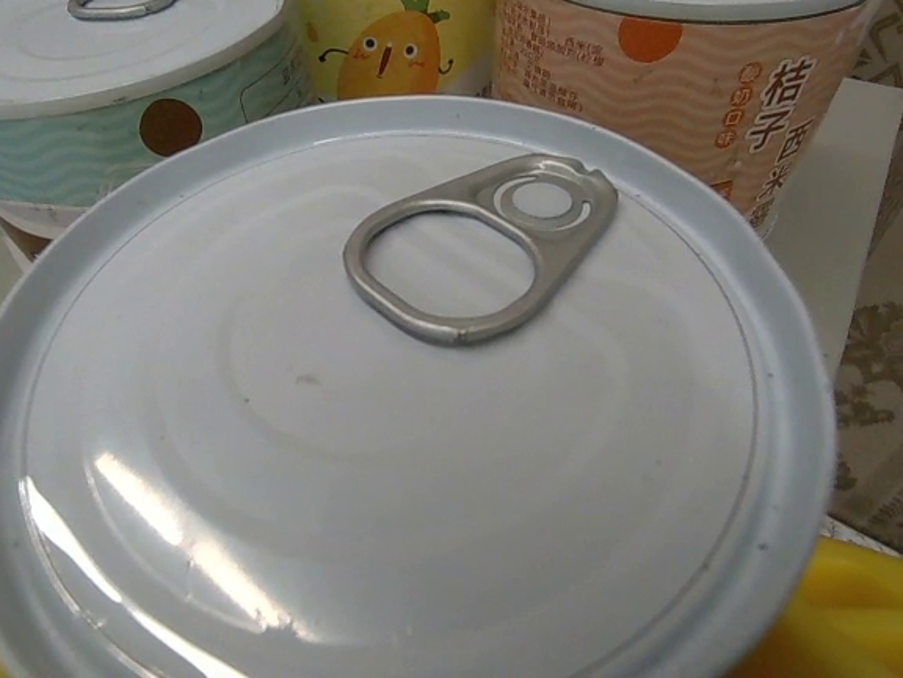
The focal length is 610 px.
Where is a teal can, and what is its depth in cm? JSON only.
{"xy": [88, 82], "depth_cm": 9.4}
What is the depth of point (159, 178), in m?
0.084
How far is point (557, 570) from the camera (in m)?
0.050
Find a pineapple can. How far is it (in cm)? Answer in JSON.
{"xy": [378, 19], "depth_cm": 14.7}
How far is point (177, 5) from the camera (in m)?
0.118
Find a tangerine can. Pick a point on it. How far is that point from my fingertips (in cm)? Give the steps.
Where the fingertips would meet: at (413, 534), depth ≈ 9.3 cm
Tangerine can: at (684, 66), depth ≈ 10.4 cm
Forward = object depth − fingertip depth = 10.4 − 9.3 = 1.1 cm
Right of the fingertips ≈ 4.7 cm
Down from the fingertips ≈ -7.6 cm
Total distance = √(forward² + right² + down²) = √(1.1² + 4.7² + (-7.6)²) = 9.0 cm
